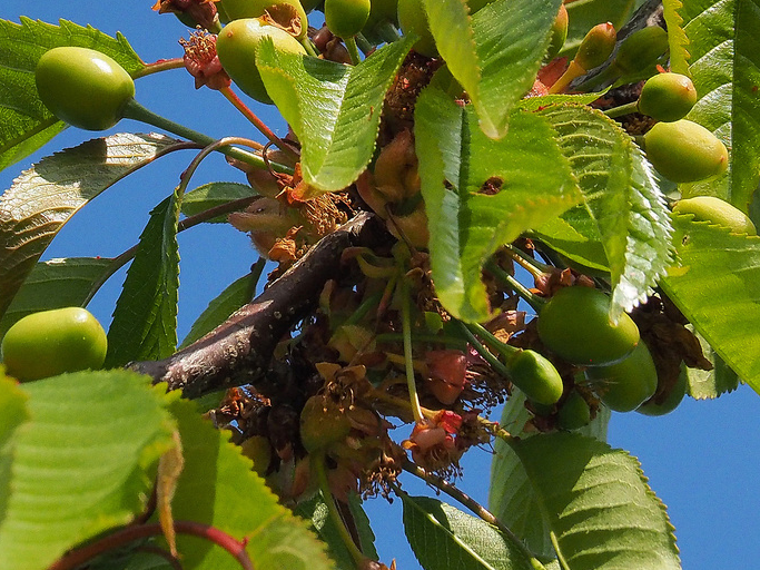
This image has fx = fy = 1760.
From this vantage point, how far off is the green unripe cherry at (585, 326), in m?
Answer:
Somewhere near 0.214 m.
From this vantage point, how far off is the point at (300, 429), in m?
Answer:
Somewhere near 0.216 m.
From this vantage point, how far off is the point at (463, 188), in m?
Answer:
Somewhere near 0.190 m.
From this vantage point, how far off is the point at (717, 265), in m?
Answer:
Somewhere near 0.206 m.
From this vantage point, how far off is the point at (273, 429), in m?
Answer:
Somewhere near 0.219 m.
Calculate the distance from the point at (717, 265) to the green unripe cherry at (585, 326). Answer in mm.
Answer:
approx 18 mm
